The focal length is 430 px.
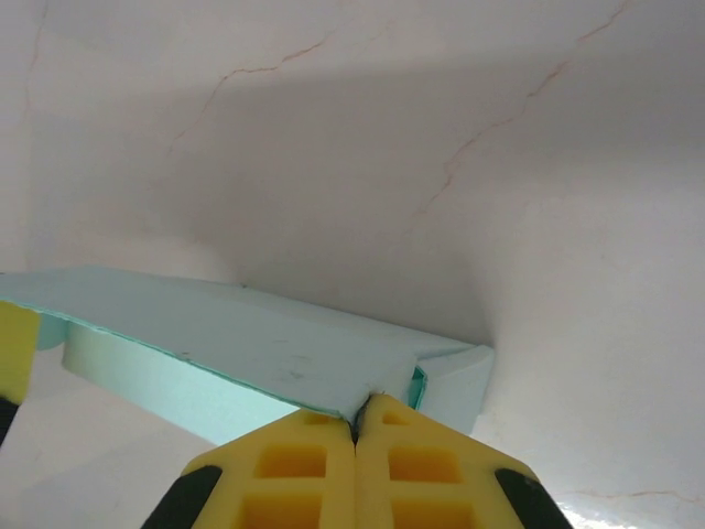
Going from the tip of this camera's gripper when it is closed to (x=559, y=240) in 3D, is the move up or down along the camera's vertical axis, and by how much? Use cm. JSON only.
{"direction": "up", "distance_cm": 4.4}

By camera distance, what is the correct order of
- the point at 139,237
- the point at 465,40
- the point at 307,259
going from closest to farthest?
the point at 465,40
the point at 307,259
the point at 139,237

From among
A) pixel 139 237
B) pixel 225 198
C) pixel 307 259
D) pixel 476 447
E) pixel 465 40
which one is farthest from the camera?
pixel 139 237

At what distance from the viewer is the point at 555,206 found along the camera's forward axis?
0.187 metres

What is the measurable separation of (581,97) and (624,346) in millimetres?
106

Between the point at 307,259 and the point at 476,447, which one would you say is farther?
the point at 307,259

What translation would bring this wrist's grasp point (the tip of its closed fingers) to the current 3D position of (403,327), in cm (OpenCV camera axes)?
(2.5, -0.2, 12.4)

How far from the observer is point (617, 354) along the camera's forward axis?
178mm

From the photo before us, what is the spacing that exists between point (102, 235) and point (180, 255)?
0.083 meters

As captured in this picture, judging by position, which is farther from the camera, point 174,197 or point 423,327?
point 174,197

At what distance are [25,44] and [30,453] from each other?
0.353 meters

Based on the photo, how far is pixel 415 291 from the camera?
8.52 inches

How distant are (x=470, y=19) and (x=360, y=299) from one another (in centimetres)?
14.5

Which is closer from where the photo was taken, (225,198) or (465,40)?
(465,40)

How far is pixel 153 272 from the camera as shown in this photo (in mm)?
301

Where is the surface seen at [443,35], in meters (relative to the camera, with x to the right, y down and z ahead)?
(0.045, -0.110, 0.207)

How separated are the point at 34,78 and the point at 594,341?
17.70 inches

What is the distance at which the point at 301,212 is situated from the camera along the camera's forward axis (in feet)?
0.805

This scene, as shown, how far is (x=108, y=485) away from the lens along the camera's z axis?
330 millimetres

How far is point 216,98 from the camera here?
0.271 m

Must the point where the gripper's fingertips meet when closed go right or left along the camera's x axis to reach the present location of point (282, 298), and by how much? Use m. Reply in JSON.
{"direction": "left", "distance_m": 0.040}

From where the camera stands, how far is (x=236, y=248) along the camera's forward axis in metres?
0.267

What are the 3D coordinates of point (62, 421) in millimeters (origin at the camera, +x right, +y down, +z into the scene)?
(-238, 130, 355)

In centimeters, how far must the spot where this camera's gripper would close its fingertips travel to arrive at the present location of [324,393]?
1.6

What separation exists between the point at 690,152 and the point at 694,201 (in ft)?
0.062

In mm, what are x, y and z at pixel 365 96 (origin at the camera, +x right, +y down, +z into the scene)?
(8, -88, 226)

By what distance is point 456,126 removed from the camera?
205 millimetres
